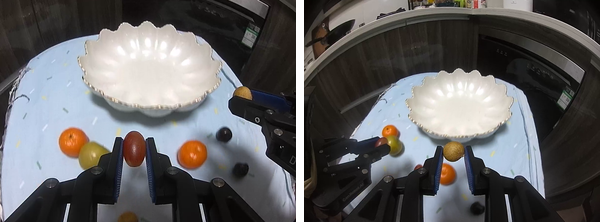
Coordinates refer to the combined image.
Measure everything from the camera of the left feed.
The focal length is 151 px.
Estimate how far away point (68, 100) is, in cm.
28.5
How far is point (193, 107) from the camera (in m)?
0.222
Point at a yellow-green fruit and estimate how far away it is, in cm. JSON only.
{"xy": [91, 154], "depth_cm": 17.9}
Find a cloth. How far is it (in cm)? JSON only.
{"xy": [49, 108], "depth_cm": 27.1}
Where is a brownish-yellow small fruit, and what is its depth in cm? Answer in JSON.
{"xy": [128, 221], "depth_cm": 14.5}
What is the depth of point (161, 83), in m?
0.308
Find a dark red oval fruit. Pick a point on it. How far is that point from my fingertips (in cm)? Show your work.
Where the fingertips would meet: at (132, 144), depth: about 13.1 cm
Dark red oval fruit: at (134, 149), depth: about 11.0 cm
Ahead = object depth - fingertip depth = 11.0 - 13.1 = -2.1 cm
Right of the fingertips: about 0.2 cm
Down from the fingertips: about -0.1 cm
Total distance = sqrt(ahead^2 + right^2 + down^2) = sqrt((-2.1)^2 + 0.2^2 + (-0.1)^2) = 2.1 cm
